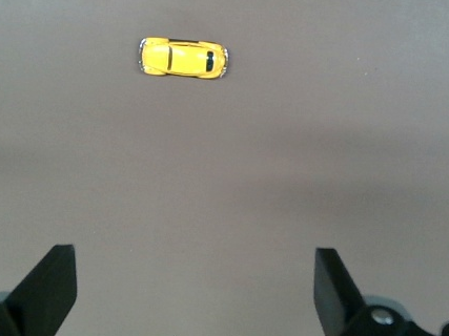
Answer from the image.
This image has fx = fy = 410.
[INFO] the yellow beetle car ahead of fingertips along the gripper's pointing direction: 0.35 m
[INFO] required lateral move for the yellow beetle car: left
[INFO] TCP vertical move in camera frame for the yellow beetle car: up
